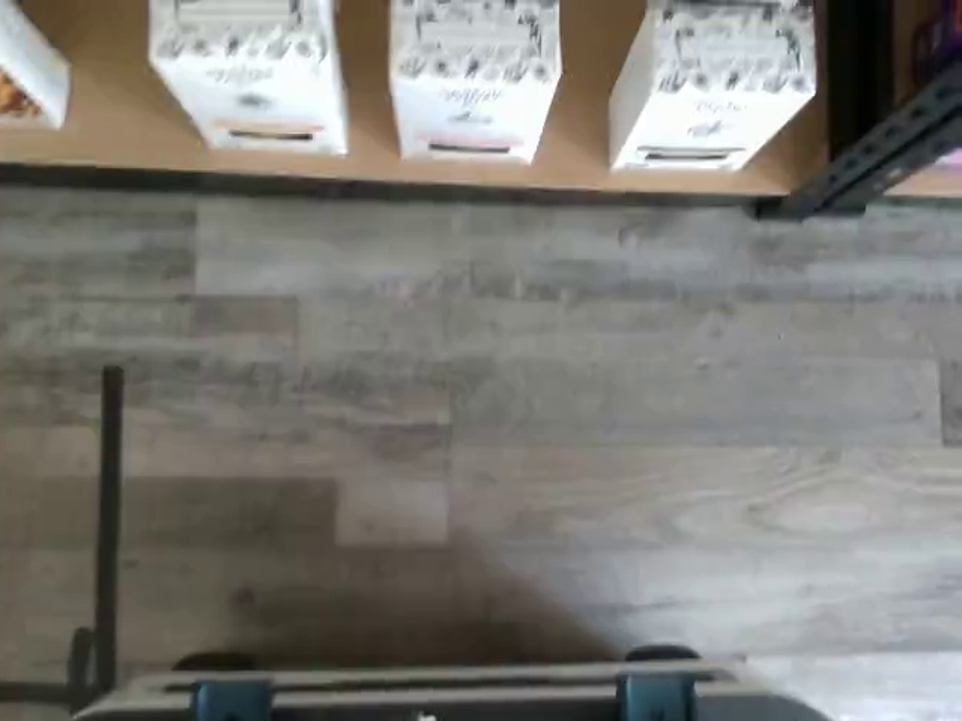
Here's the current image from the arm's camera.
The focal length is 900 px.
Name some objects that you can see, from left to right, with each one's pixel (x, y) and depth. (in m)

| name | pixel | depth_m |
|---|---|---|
| white cardboard box | [35, 81] | 0.748 |
| white cardboard box | [250, 74] | 0.665 |
| white cardboard box | [471, 78] | 0.650 |
| white cardboard box | [702, 86] | 0.655 |

